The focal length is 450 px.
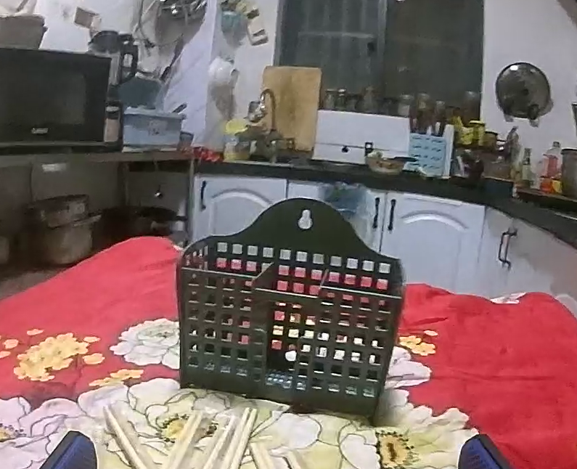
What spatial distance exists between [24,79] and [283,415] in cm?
106.1

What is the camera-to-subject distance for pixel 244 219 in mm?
1941

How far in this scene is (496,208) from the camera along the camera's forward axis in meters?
1.52

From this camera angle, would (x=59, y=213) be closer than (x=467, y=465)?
No

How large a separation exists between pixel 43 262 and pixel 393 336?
1.24m

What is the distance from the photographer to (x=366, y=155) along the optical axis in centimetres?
226.8

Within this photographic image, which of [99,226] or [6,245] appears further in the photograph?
[99,226]

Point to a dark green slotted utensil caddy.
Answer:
[287, 333]

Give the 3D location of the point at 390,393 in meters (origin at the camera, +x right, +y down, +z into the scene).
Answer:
(0.092, 0.139, 0.369)

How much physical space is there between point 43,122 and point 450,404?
111.6 cm

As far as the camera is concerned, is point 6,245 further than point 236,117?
No

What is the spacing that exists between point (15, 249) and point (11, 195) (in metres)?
0.26

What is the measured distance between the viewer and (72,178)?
1.71 m

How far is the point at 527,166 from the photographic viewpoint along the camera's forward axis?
1979 mm

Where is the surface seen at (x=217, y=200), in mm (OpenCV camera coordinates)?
(-312, -157, 1963)

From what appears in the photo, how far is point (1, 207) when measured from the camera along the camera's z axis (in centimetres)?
133.7

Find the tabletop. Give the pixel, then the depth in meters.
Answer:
(537, 362), 0.432 meters

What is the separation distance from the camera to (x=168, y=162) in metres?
1.96

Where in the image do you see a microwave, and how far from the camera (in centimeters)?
(40,97), 99.1 centimeters

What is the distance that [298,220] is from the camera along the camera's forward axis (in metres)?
0.40
